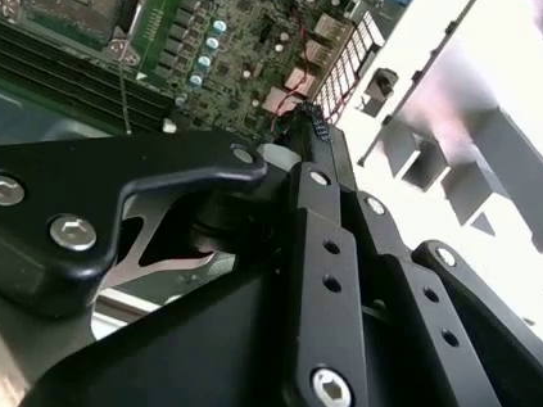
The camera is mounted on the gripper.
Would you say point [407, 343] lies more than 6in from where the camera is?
No.
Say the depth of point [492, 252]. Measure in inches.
17.9
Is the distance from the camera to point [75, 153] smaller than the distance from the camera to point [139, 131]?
Yes.
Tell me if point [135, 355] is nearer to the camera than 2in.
No.
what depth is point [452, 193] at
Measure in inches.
16.1
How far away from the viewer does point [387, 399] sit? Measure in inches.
3.1
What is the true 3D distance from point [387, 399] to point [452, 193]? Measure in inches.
14.0
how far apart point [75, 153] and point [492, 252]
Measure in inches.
17.1
